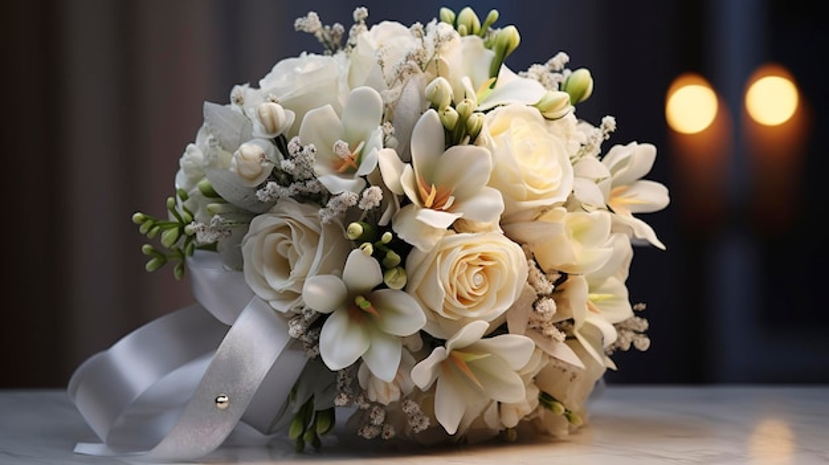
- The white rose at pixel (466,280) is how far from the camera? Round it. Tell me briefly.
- Looks like 81 centimeters.
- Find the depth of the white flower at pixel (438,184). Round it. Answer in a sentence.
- I'd say 82 centimeters.
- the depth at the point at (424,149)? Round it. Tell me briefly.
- About 82 centimeters from the camera.
